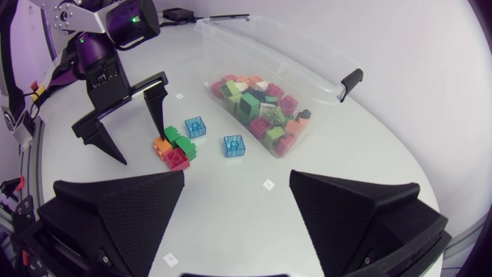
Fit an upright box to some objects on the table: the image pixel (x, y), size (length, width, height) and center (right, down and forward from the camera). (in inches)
- blue translucent toy brick: [234, 145], [1.3, 1.3, 1.0], [-0.9, 0.6, 12.0] in

